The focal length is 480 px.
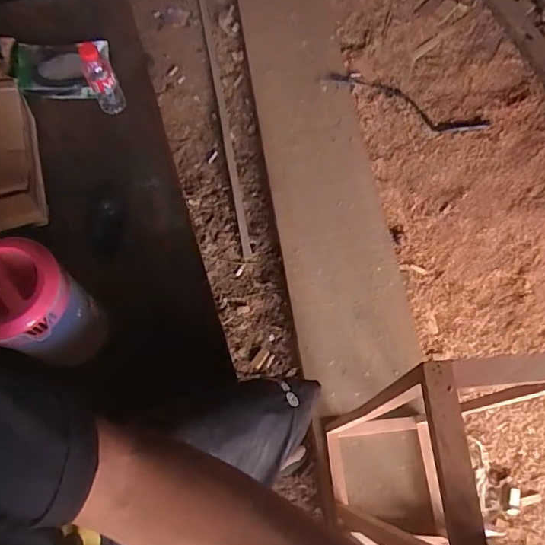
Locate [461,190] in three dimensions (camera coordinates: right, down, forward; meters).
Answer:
(0.516, -0.223, 1.323)

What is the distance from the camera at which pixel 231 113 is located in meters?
1.47

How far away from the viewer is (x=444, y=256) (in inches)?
49.23

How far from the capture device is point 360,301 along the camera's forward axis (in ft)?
3.80

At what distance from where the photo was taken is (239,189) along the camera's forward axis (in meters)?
1.35

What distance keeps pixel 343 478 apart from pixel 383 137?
36.84 inches

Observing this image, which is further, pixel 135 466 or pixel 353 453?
pixel 353 453

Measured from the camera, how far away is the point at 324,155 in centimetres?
135.7

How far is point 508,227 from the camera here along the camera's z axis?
127.6cm

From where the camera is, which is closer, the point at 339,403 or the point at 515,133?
the point at 339,403

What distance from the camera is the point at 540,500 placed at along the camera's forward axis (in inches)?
41.27

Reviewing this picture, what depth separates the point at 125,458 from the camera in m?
0.31

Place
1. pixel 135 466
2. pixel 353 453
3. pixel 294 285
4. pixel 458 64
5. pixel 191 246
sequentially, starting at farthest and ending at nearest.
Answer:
pixel 458 64 > pixel 294 285 > pixel 353 453 > pixel 191 246 > pixel 135 466

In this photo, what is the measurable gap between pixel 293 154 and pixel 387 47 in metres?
0.55

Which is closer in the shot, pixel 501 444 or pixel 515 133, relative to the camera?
pixel 501 444

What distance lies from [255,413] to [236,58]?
132.3 centimetres

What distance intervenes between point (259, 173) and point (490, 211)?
635mm

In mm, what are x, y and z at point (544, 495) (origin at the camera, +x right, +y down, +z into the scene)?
(593, 485, 1055)

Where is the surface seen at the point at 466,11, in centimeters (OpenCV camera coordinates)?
(66.7, -89.4, 166.7)

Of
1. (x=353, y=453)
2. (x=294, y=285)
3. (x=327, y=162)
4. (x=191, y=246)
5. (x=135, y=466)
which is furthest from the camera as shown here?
(x=327, y=162)

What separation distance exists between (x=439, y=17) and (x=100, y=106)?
1.22m

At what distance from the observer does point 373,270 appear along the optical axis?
1.20 meters

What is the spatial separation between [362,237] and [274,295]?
27.3 cm
